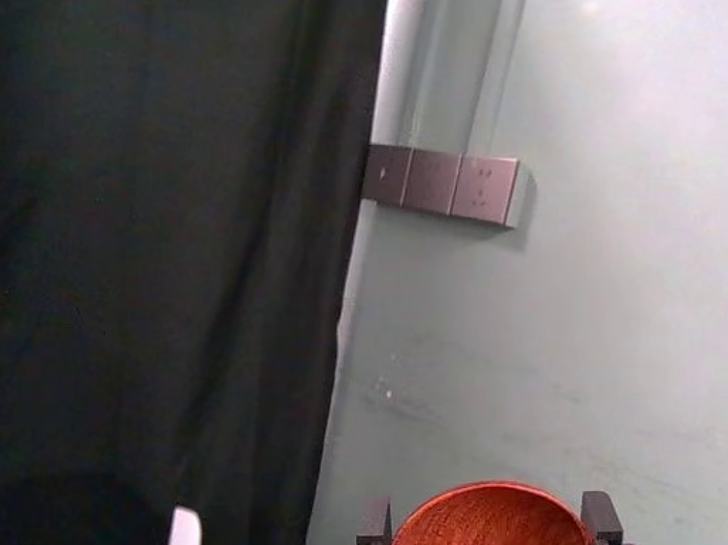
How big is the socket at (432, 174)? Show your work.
Real size ≈ 8.4 cm
Endpoints: (426, 210), (437, 152)
Size in pixels = √((437 − 426)² + (210 − 152)²) = 59 px
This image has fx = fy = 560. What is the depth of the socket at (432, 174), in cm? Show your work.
Depth = focal length × real size ÷ size in pixels = 560 × 8.4 ÷ 59 = 79.7 cm
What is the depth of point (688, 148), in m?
0.65
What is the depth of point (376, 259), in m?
0.91
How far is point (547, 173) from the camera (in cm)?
74.6
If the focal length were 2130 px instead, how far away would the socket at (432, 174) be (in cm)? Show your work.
Depth = focal length × real size ÷ size in pixels = 2130 × 8.4 ÷ 59 = 303.3 cm
